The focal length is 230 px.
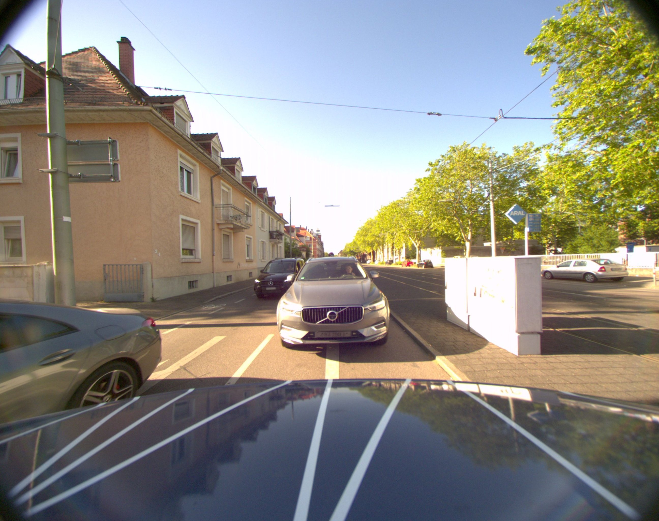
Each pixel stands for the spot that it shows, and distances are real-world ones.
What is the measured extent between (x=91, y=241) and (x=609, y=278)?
25730mm

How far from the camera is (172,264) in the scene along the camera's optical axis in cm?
1051

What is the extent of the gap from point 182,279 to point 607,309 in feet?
51.1

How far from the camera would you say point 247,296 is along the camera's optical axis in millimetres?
11921

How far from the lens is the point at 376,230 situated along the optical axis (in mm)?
65013

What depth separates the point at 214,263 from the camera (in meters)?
14.0

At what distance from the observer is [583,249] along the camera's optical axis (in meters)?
22.6

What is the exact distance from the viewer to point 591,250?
68.9 feet

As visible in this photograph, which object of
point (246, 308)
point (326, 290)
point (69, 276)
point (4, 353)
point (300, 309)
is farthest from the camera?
point (246, 308)

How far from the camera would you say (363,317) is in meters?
3.40

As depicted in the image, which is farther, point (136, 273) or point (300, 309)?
point (136, 273)

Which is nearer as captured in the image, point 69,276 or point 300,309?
point 300,309

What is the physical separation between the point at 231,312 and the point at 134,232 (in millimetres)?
5266

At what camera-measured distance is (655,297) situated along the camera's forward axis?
8581 mm

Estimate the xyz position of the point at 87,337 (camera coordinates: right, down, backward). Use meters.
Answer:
(-2.31, 0.71, -2.19)

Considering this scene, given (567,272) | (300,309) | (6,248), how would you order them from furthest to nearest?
(567,272) → (6,248) → (300,309)

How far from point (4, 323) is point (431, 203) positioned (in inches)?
1185

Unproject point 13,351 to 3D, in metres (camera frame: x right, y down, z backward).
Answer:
(-2.37, 0.66, -1.73)

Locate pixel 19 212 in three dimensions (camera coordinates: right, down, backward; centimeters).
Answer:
(-1240, -203, -922)

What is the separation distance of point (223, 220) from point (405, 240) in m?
41.8

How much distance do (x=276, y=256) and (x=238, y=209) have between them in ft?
39.9

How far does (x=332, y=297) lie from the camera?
395 cm

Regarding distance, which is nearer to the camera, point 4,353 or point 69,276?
point 4,353
